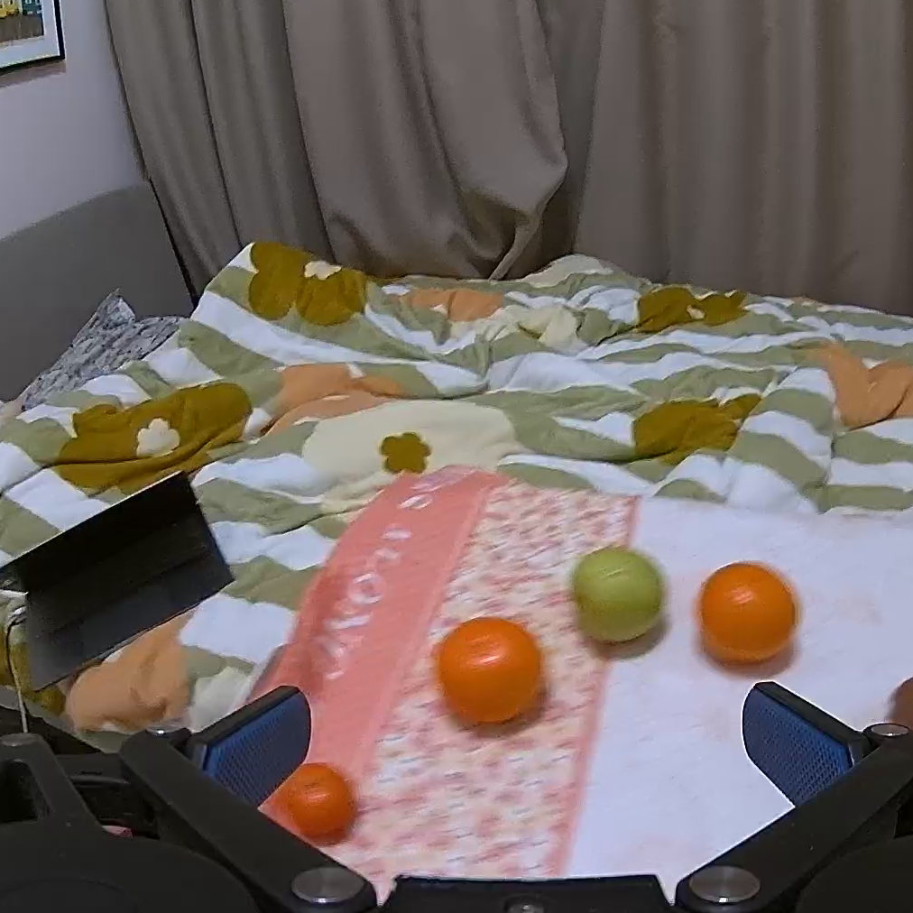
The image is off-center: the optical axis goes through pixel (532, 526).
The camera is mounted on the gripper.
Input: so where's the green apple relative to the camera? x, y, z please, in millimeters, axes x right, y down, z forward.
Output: (48, 30, 362)
